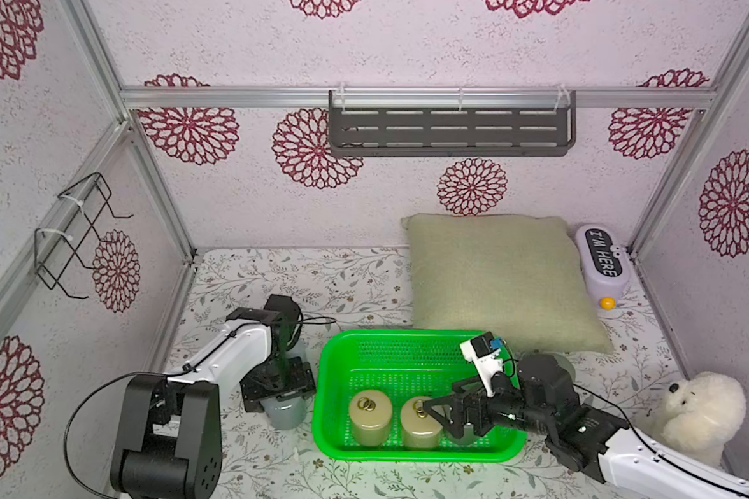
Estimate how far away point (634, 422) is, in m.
0.927
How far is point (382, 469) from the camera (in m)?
0.878
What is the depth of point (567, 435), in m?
0.617
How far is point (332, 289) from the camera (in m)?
1.158
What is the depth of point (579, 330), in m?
0.972
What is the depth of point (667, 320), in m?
1.158
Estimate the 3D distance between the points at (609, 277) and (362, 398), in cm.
61.0
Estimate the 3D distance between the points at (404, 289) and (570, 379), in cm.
58.4
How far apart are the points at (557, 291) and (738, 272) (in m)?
0.342
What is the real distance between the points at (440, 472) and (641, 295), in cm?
66.8
